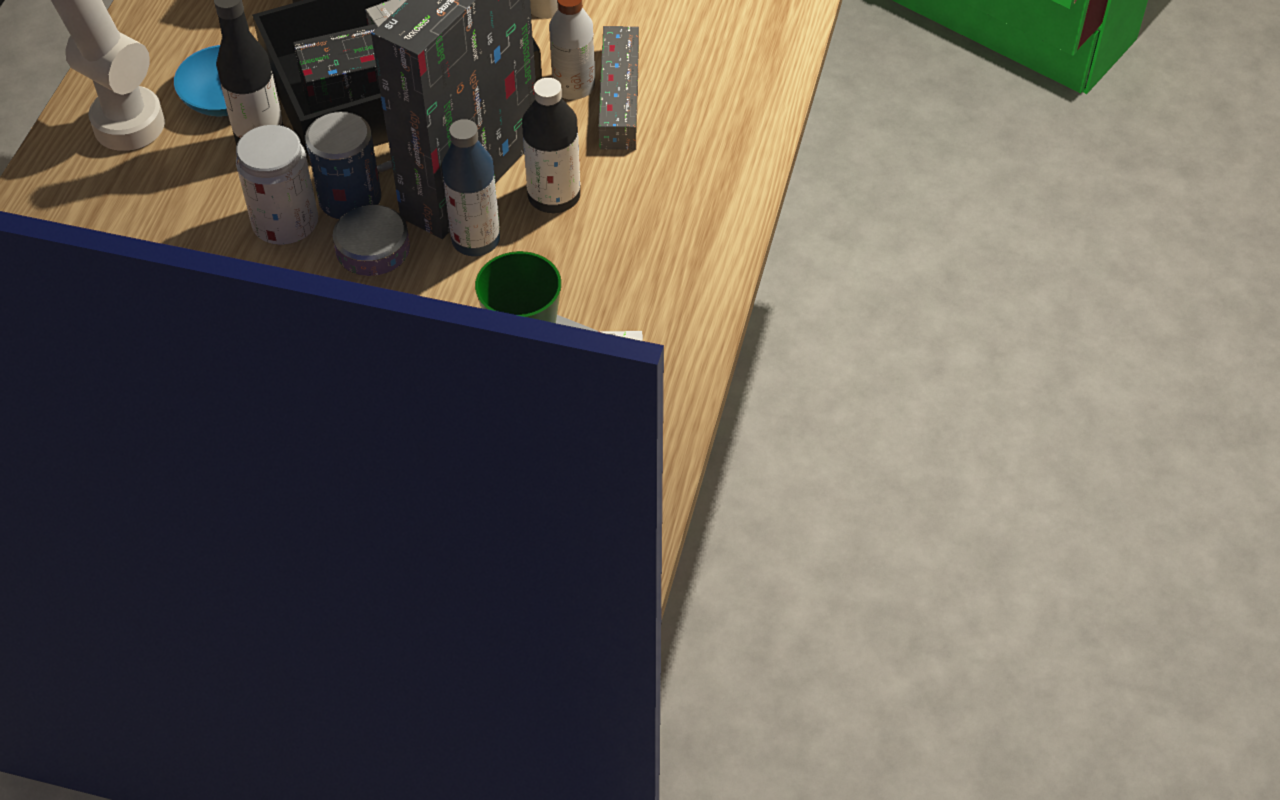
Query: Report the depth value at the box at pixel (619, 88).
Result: 2.23 m
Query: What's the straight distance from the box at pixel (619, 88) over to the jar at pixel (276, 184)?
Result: 0.44 m
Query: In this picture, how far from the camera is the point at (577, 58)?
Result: 2.23 m
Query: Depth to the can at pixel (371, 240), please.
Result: 2.10 m
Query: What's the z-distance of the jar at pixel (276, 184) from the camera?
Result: 2.05 m
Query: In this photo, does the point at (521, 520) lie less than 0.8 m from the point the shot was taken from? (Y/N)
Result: N
